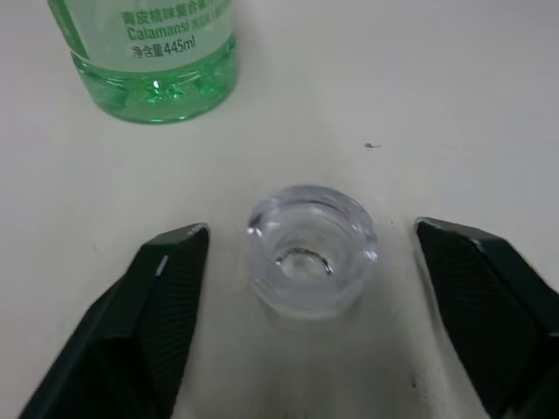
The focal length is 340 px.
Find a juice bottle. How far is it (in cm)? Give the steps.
Position in the image: (153, 62)
Edges: (73, 61), (238, 61)
Size in the image = 238 − 73 = 165 px
Real size ≈ 6.1 cm
Distance = focal length × real size ÷ size in the image = 340 × 6.1 ÷ 165 = 12.6 cm
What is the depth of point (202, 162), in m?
0.13
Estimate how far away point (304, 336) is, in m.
0.09
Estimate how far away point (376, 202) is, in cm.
11.2
